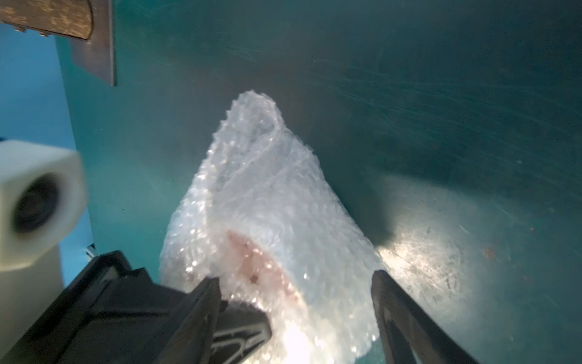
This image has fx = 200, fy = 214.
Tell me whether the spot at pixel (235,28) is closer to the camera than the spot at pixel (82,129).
Yep.
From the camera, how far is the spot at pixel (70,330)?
The z-distance from the camera to the spot at pixel (70,330) is 9.1cm.
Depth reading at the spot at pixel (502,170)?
From the look of it, the spot at pixel (502,170) is 11.2cm from the camera.
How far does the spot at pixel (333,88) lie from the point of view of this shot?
The spot at pixel (333,88) lies at roughly 14.8cm from the camera.
